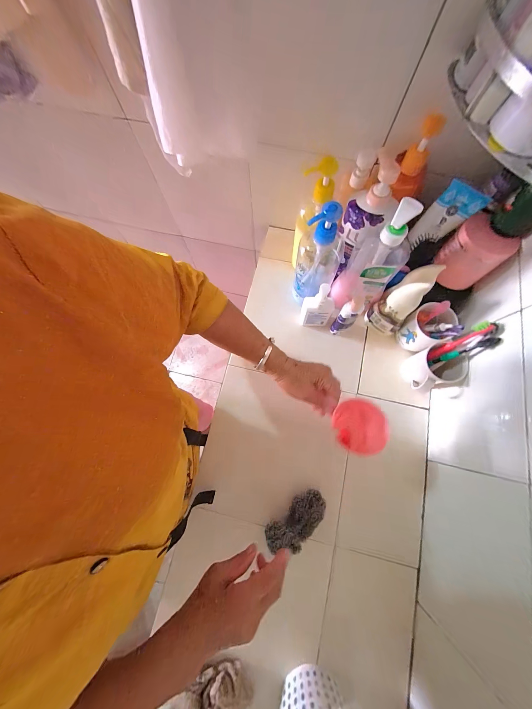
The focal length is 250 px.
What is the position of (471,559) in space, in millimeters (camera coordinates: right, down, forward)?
(353, 352, 421)

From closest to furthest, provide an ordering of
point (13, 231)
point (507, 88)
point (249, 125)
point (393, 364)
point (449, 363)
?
point (13, 231), point (507, 88), point (249, 125), point (449, 363), point (393, 364)

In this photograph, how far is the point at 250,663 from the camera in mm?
428

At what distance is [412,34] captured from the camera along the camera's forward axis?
0.933 ft

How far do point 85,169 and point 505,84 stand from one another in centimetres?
75.4

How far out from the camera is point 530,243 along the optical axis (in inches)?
14.41

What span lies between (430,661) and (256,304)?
0.734 metres

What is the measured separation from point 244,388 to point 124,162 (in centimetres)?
59.1

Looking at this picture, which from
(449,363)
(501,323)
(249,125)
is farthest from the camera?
(449,363)

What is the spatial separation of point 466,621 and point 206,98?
956mm

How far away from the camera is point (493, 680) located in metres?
0.339

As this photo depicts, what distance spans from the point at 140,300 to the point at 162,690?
400mm

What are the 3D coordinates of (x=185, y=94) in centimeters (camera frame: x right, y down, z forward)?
(-13.4, -43.3, 40.9)

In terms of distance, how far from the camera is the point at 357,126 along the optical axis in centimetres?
39.3

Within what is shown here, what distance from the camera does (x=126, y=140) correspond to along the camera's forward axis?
52.0 centimetres

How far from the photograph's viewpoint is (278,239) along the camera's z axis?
0.716m

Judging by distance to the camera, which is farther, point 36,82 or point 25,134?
point 25,134

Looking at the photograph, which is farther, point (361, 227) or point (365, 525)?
point (365, 525)

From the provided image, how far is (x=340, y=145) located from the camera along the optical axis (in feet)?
1.406

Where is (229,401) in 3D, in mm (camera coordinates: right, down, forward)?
(-83, 106, 555)

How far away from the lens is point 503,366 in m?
0.381

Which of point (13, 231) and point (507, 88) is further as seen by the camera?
point (507, 88)

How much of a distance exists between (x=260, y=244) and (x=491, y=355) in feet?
2.054
